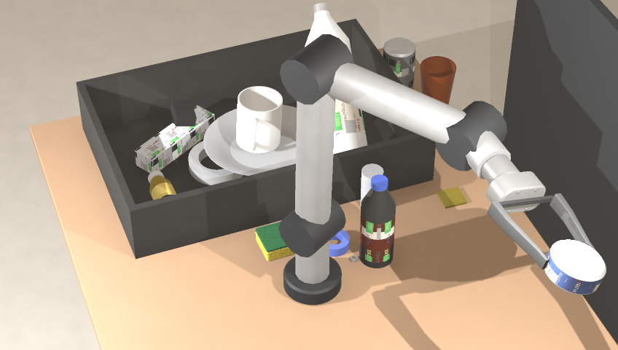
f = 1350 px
- Less than 5 metres between the lens and the tile at (451,197)? (Y/N)
- Y.
- Depth to the spot at (20,187), please.
- Around 3.62 metres.
- Camera-to-spot at (270,165) range?
- Around 2.59 metres.
